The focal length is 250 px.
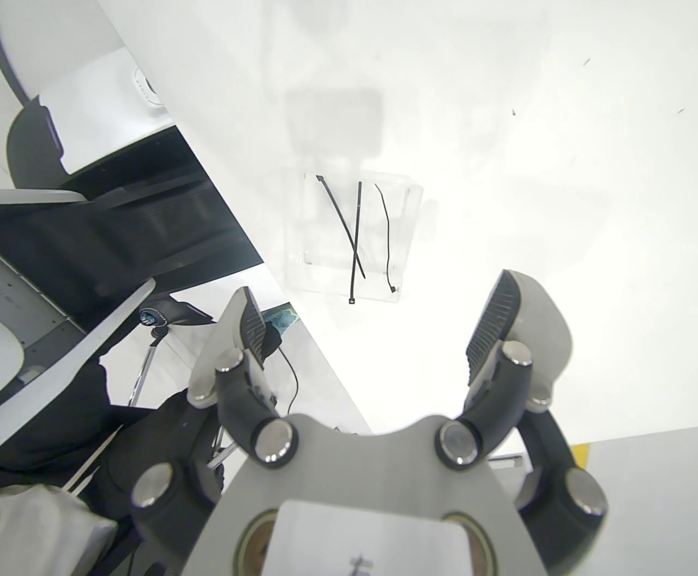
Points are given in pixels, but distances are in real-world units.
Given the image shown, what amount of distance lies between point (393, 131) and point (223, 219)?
22.03 inches

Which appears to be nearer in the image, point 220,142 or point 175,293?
point 220,142

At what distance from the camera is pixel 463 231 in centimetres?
21.0

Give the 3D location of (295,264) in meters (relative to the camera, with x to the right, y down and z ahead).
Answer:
(-0.070, -0.005, 0.230)

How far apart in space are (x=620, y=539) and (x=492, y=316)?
3.61m

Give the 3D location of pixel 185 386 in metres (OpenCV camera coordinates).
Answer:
(-1.016, 0.644, 1.334)

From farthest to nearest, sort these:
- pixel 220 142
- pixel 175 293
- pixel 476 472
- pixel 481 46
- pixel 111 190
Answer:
pixel 175 293
pixel 111 190
pixel 220 142
pixel 481 46
pixel 476 472

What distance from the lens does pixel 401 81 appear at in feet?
0.54

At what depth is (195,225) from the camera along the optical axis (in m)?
0.56

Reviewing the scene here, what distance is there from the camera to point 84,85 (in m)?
0.44

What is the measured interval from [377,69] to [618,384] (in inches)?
16.20

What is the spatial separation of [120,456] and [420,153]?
40.09 inches

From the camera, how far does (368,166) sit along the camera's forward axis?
0.19 meters

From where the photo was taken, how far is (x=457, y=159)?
0.18m

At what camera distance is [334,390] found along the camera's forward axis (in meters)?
1.31

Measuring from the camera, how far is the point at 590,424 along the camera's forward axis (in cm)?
32.2

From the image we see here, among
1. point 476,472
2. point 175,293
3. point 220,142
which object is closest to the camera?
point 476,472

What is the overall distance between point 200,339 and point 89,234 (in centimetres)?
87.5

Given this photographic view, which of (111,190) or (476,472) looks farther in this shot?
(111,190)

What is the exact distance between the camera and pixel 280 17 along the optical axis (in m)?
0.15

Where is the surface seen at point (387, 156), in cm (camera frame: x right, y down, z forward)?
(1.3, -8.6, 18.5)

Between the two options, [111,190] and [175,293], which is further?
[175,293]

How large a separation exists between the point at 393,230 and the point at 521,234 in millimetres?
110
